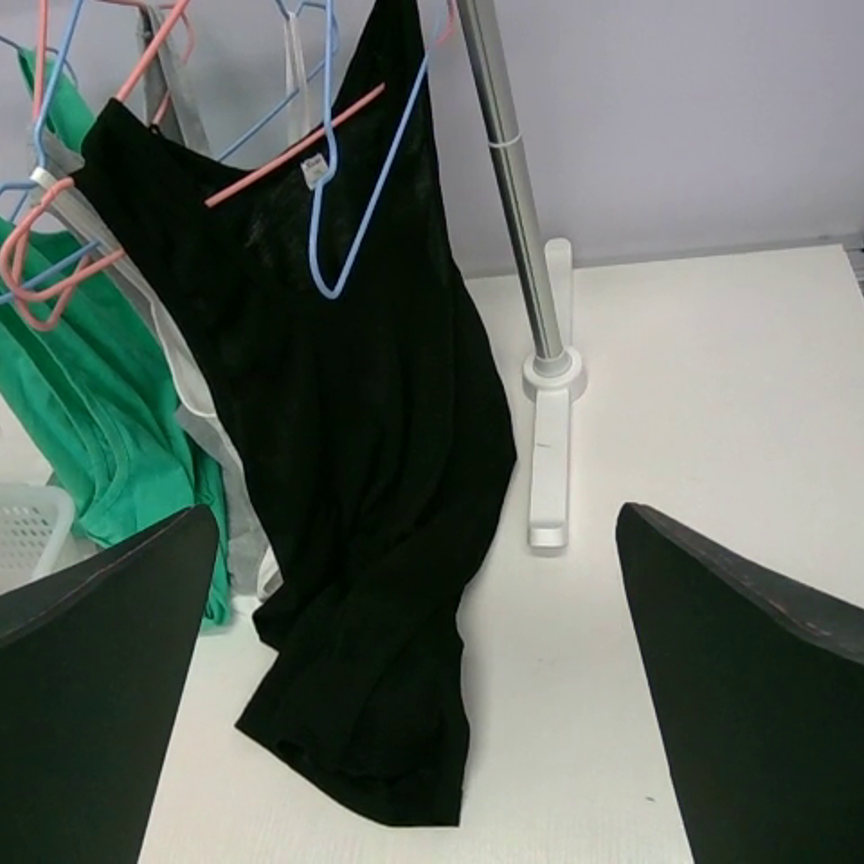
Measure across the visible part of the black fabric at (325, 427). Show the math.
Real size ≈ 42.7 cm
Endpoints: (262, 179), (427, 823)
Size in the image = √((427 − 262)² + (823 − 179)²) = 665 px
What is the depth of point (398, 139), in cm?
48.7
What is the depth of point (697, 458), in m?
0.58
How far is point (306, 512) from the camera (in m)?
0.51
